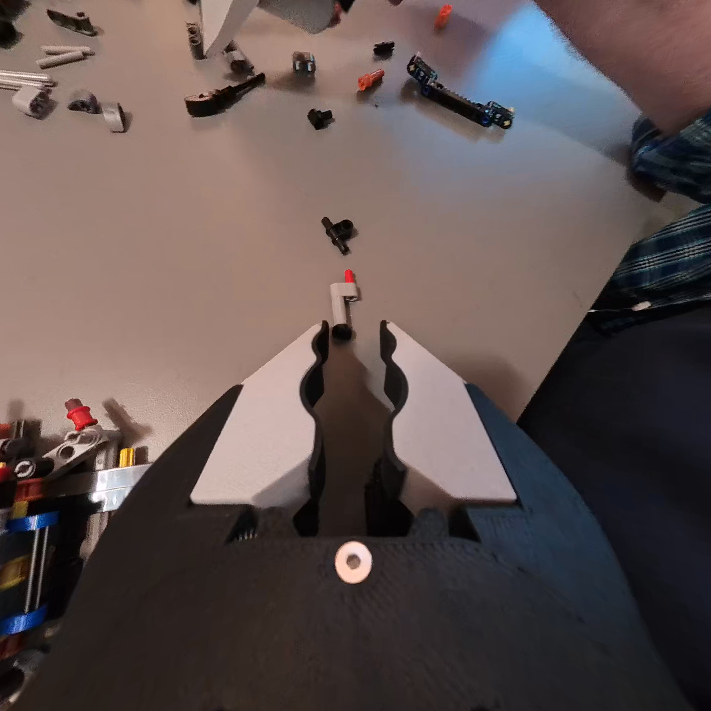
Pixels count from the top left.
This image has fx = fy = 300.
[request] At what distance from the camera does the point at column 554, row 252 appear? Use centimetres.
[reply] approximately 20.3 centimetres
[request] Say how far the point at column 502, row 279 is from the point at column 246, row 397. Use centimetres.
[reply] approximately 17.3 centimetres
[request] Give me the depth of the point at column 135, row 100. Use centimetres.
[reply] approximately 17.6 centimetres
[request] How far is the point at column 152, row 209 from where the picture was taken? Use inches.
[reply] approximately 6.3 inches
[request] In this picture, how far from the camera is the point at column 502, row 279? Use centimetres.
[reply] approximately 19.0 centimetres
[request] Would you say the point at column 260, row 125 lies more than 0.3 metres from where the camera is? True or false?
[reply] false
